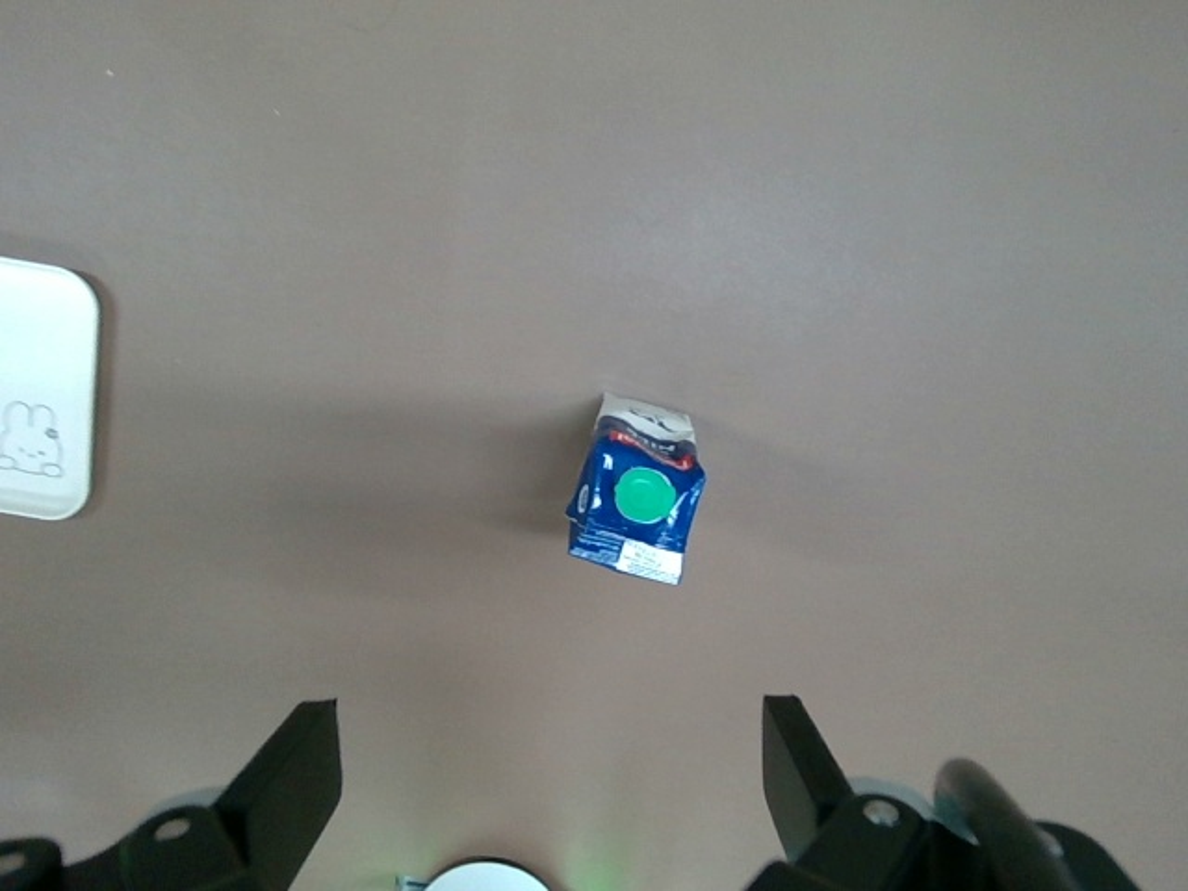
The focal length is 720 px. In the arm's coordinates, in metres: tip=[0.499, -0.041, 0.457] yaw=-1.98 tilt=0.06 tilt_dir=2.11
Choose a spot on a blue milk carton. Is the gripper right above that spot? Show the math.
Blue milk carton: at (641, 483)
Where the gripper would land: (591, 475)
Error right in the image ≈ 0.029 m
Error up in the image ≈ -0.004 m
Image right, in the arm's axes = (cos(yaw), sin(yaw)) = (cos(-1.98), sin(-1.98)) = (-0.398, -0.917)
Image up, in the arm's axes = (-sin(yaw), cos(yaw)) = (0.917, -0.398)
Move = error right * image right + error up * image up = 0.029 * (-0.398, -0.917) + (-0.004) * (0.917, -0.398) = (-0.015, -0.025) m
Target = tip + move = (0.499, -0.041) + (-0.015, -0.025) = (0.484, -0.066) m
Distance to move = sqrt((-0.015)^2 + (-0.025)^2) = 0.029 m
Lined up (within 0.02 m)? 0.029 >= 0.02, so no
